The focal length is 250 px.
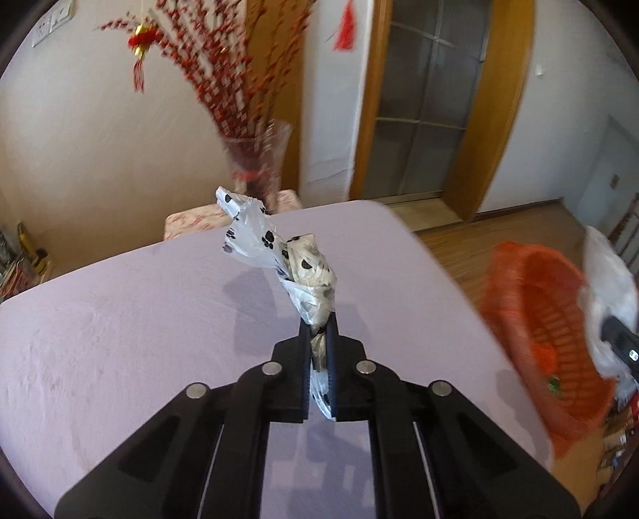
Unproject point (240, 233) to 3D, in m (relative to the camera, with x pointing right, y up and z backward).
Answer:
(-0.036, 0.013, -0.111)

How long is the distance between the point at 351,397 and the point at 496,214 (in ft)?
6.886

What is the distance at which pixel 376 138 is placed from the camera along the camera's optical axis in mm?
1114

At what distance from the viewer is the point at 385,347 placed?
173 mm

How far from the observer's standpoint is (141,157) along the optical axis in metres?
0.541

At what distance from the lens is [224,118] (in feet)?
1.111

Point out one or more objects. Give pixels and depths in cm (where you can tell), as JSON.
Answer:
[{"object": "lilac table", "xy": [119, 319], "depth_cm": 16.5}, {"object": "basket", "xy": [530, 303]}, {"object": "patterned stool", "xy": [199, 220], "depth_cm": 57.0}]

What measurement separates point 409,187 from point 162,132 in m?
1.407

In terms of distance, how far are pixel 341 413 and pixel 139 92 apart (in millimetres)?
774

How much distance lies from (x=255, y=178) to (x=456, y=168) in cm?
149.4

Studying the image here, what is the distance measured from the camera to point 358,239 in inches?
9.97

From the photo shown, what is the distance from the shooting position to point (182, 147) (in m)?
0.584

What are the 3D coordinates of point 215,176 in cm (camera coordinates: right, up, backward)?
(-32.3, 26.6, -69.7)

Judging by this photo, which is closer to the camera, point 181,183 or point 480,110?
point 181,183

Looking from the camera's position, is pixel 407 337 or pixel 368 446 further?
pixel 407 337

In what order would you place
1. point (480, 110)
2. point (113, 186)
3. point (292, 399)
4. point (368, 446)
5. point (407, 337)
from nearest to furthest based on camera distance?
point (292, 399) < point (368, 446) < point (407, 337) < point (113, 186) < point (480, 110)

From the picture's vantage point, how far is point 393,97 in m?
0.954

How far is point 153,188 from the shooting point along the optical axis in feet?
2.054
